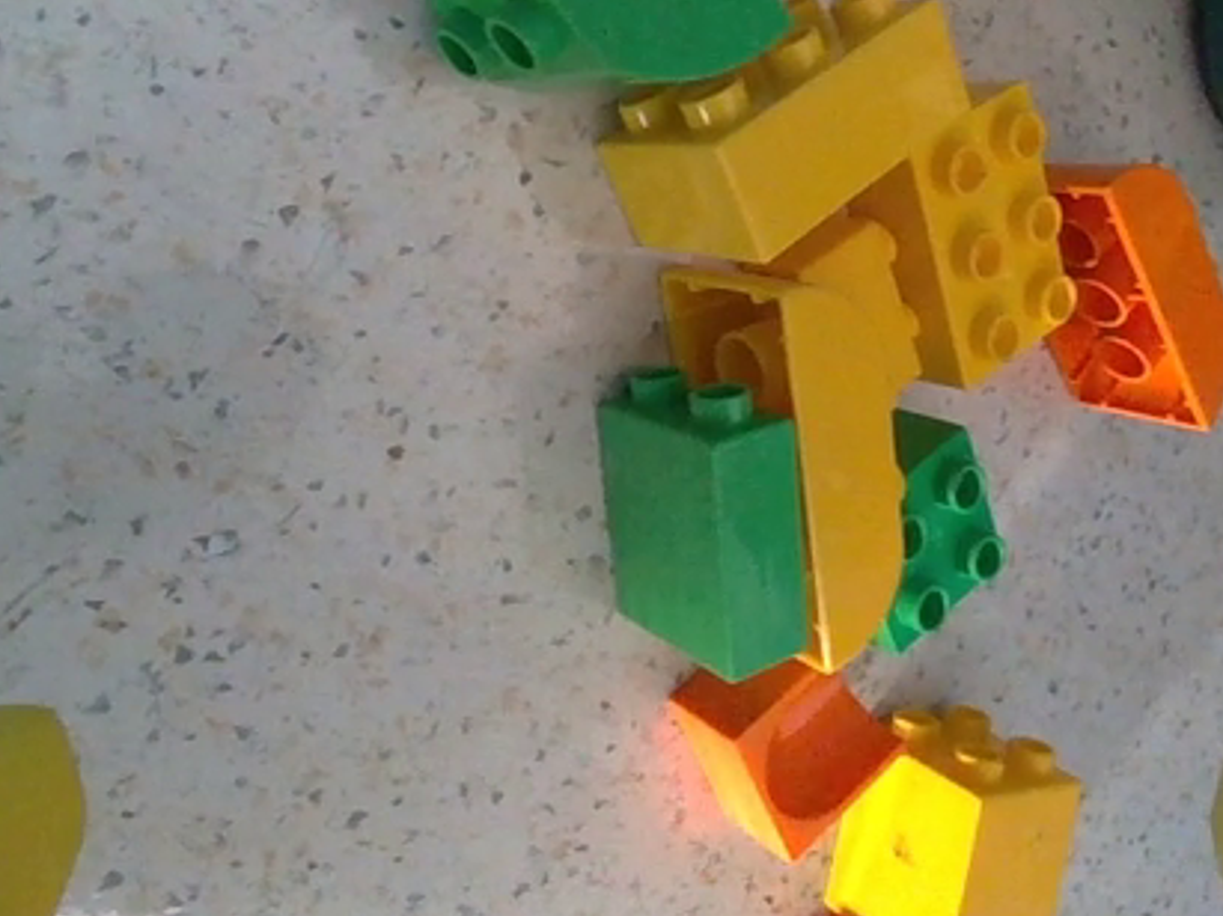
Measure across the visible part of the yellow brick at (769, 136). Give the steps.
Real size: about 5.7 cm
Edge pixels: (631, 221), (948, 27)
Size in the image = sqrt((948 - 631)^2 + (221 - 27)^2) = 372 px
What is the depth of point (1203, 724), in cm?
31.2
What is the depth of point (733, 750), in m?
0.194
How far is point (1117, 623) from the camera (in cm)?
28.2
